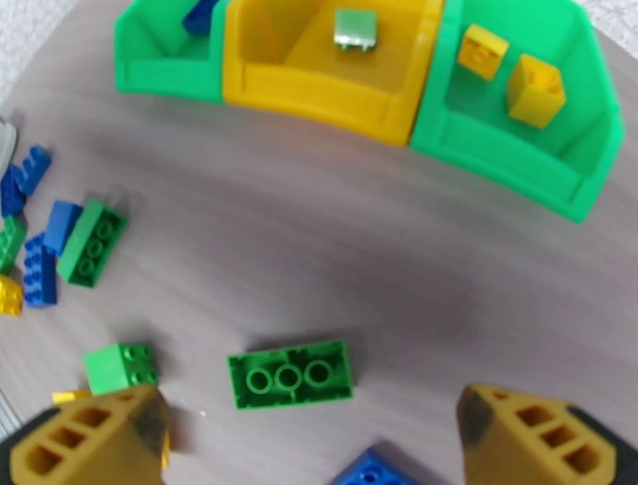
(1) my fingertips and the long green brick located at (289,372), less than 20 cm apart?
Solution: Yes
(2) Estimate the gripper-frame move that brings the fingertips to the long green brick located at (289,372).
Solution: 1.6 cm left, 5.3 cm down and 6.1 cm forward
